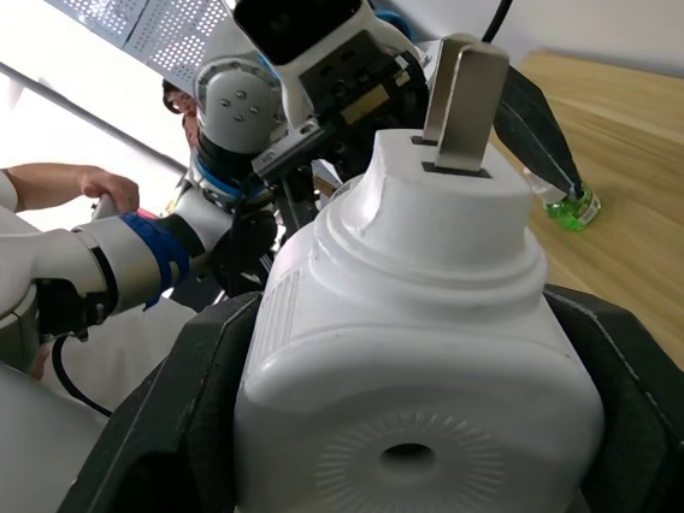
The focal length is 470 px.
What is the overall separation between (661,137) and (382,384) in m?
0.484

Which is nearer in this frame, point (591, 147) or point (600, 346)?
point (600, 346)

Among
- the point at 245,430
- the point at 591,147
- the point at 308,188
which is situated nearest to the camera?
the point at 245,430

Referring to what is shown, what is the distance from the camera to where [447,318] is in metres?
0.065

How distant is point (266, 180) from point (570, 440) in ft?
0.533

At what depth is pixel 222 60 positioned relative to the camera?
0.254m

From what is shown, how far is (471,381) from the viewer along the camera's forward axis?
2.49 inches

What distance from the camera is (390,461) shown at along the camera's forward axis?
76 millimetres

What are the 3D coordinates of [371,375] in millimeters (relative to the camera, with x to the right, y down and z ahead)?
(4, 16, 63)

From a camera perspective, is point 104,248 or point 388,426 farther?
point 104,248

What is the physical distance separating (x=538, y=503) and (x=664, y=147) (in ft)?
1.500

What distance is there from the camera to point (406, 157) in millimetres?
72

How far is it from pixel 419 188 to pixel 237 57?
0.736ft

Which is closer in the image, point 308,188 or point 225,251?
point 308,188

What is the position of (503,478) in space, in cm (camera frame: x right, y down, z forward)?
(2.6, 3.5, 7.4)

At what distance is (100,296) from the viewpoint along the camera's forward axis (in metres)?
0.295

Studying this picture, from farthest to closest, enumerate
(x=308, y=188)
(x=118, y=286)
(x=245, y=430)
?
1. (x=118, y=286)
2. (x=308, y=188)
3. (x=245, y=430)

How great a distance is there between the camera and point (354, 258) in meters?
0.068

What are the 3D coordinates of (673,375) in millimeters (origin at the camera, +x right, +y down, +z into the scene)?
(46, 17, 64)

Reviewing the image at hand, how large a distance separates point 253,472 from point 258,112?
23.8cm

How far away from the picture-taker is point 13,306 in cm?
25.3

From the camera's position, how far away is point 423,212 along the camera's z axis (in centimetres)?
6.4

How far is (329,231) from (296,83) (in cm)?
12.5
